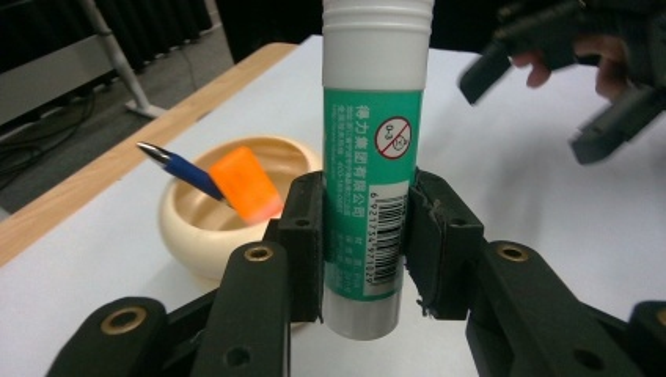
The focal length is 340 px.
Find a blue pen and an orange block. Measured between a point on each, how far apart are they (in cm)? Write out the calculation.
Blue pen: at (176, 167), depth ~ 19.0 cm
Orange block: at (247, 184), depth ~ 19.7 cm
Gap across the image ~ 3.9 cm
Depth gap = 19.7 - 19.0 = 0.7 cm
Straight-line distance = sqrt(gap across the image**2 + depth gap**2) = sqrt(3.9**2 + 0.7**2) = 4.0 cm
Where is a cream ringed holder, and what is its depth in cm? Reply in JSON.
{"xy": [189, 228], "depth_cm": 17.0}
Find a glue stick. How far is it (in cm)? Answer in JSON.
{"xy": [374, 157], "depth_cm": 8.6}
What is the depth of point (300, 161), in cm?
21.8
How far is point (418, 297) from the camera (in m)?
0.24
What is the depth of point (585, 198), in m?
0.28
